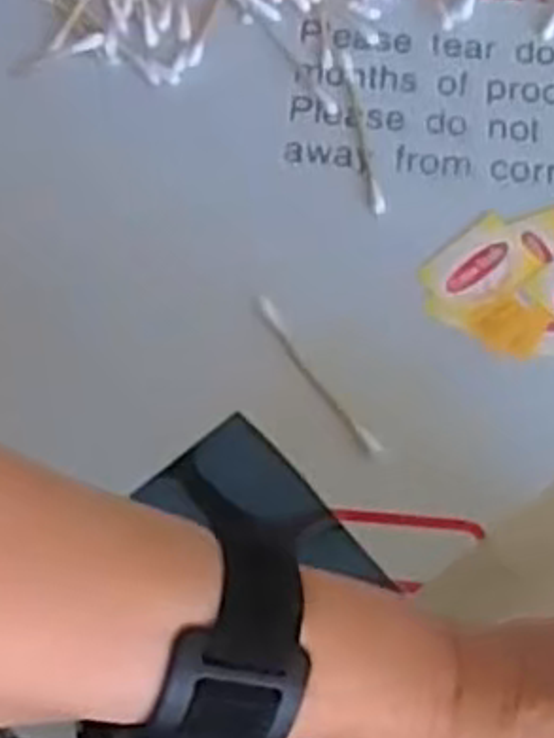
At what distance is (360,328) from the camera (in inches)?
17.08

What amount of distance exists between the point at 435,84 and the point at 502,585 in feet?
0.669

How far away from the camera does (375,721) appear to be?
0.972 ft

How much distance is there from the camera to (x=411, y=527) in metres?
0.401

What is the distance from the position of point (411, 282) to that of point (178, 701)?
0.677 ft

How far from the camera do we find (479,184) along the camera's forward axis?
46.0 cm

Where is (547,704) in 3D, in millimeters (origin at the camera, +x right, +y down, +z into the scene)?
(70, 87, 297)

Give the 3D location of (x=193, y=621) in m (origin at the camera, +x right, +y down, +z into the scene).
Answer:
(-0.019, 0.059, 0.278)

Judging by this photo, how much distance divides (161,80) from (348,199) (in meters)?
0.090

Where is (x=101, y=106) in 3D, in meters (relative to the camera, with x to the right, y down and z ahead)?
(-0.067, -0.100, 0.484)

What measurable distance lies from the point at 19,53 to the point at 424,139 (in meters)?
0.163

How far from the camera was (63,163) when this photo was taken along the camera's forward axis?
1.562 ft

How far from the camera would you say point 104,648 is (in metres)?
0.269

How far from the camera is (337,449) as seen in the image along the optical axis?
417 mm

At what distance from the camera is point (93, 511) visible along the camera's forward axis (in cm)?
28.1

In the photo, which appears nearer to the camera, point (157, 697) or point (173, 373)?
point (157, 697)

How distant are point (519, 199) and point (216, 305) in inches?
4.79

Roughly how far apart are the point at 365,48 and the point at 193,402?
16.4 centimetres

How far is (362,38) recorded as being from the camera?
0.488 meters
